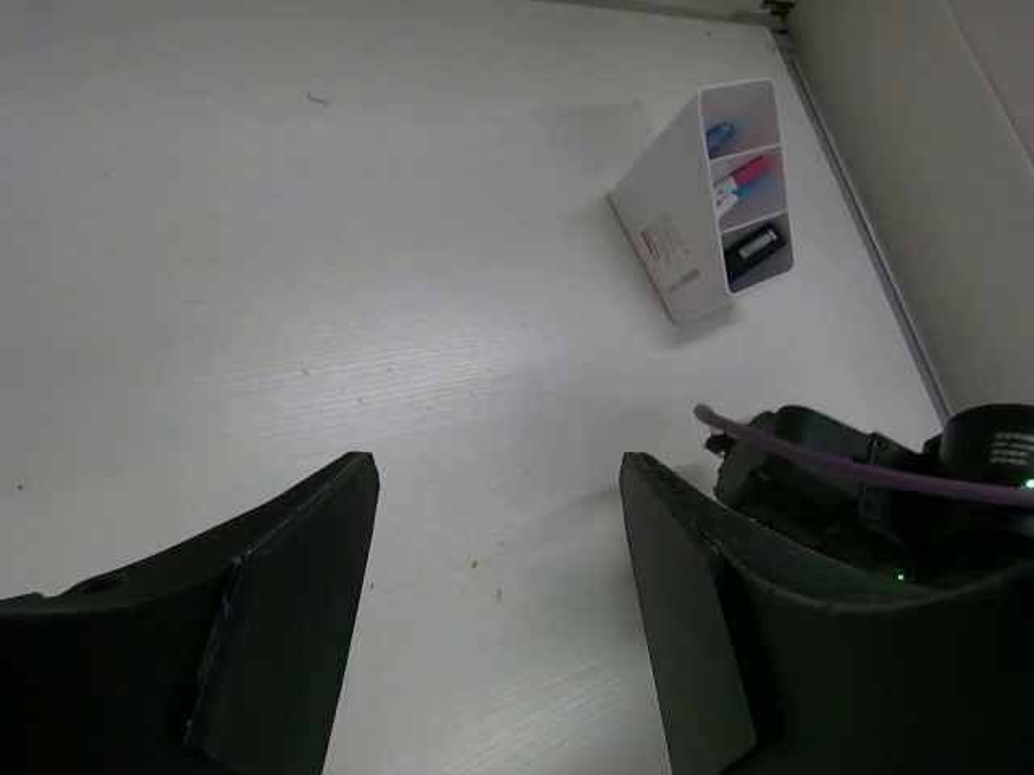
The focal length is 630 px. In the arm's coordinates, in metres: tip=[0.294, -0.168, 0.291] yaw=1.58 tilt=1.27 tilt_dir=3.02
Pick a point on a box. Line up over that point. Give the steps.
Box: pixel (663, 201)
Spot straight below the gripper: (331, 564)
Error right in the image ≈ 0.231 m
Error up in the image ≈ 0.297 m
Image right, in the arm's axes = (cos(yaw), sin(yaw)) = (cos(1.58), sin(1.58)) = (-0.009, 1.000)
Image up, in the arm's axes = (-sin(yaw), cos(yaw)) = (-1.000, -0.009)
Move = error right · image right + error up · image up = 0.231 · (-0.009, 1.000) + 0.297 · (-1.000, -0.009) = (-0.299, 0.228) m
Goal = tip + move = (0.294, -0.168) + (-0.299, 0.228) = (-0.005, 0.060) m
Distance to move = √((-0.299)² + 0.228²) = 0.376 m
Lined up before the move (within 0.02 m)? 0.376 ≥ 0.02, so no
